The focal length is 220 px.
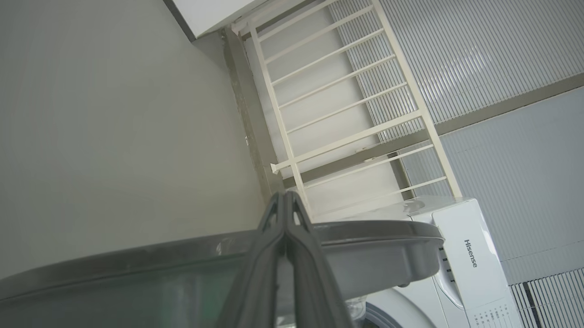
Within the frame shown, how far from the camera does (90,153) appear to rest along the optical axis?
0.549 m

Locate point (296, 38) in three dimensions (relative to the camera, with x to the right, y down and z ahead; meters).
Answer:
(0.037, -0.765, 1.385)

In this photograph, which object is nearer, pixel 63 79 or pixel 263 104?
pixel 63 79

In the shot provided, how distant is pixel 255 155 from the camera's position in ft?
4.146

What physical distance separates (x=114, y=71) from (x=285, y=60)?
3.138 ft

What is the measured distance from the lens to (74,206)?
482mm

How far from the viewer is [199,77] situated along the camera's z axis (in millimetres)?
1117

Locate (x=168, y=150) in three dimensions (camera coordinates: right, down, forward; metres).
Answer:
(-0.433, -0.033, 0.776)

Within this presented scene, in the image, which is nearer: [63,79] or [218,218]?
[63,79]

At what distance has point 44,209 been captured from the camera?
43.2cm

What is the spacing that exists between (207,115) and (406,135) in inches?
39.77

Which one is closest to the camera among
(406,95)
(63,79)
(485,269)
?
(485,269)

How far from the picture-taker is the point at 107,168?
57.5 cm

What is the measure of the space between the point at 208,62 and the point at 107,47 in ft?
1.959

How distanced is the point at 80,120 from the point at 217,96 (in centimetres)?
70.8

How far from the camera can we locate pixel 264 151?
4.251 feet

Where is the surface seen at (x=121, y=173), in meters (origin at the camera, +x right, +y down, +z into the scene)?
(-0.472, 0.039, 0.606)

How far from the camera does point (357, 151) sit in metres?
1.238

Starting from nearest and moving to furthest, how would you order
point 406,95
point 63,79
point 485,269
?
point 485,269
point 63,79
point 406,95

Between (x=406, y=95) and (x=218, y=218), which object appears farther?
(x=406, y=95)

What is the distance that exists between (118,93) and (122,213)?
38.4 cm

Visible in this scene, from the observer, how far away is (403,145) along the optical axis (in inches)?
45.49

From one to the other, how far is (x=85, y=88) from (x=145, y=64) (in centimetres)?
27.8
